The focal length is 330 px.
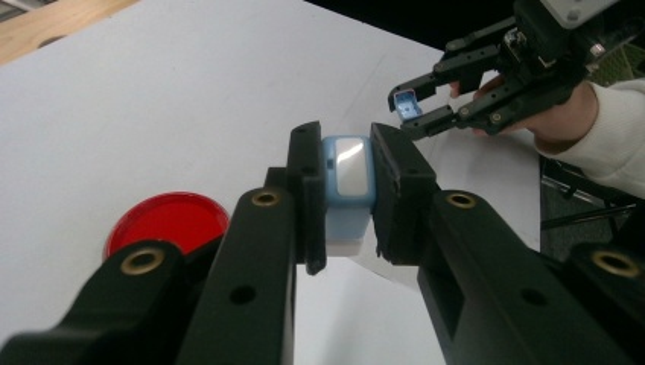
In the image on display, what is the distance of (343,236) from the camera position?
0.116 meters

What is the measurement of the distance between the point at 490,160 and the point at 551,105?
0.091 metres

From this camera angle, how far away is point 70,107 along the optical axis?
282 millimetres

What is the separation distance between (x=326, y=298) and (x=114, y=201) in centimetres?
16.6

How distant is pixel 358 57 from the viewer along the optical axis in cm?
40.0

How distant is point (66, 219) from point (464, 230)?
0.256m

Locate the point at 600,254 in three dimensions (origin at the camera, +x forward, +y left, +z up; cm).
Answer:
(6.3, -5.4, -1.4)

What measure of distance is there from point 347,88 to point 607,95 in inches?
9.02

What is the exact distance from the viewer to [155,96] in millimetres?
307

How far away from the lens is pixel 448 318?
7.3 cm

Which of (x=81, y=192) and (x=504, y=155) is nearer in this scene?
(x=81, y=192)

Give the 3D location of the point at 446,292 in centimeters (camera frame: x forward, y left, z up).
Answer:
(7.7, -2.9, -2.6)

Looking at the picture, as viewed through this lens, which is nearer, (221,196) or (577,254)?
(577,254)

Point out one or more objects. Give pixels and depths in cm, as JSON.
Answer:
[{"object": "cap", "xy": [409, 105], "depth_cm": 25.7}, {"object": "light blue block", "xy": [346, 189], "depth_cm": 10.1}]

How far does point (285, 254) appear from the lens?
6.2cm

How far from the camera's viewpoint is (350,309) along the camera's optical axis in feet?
0.709

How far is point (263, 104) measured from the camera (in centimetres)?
32.4
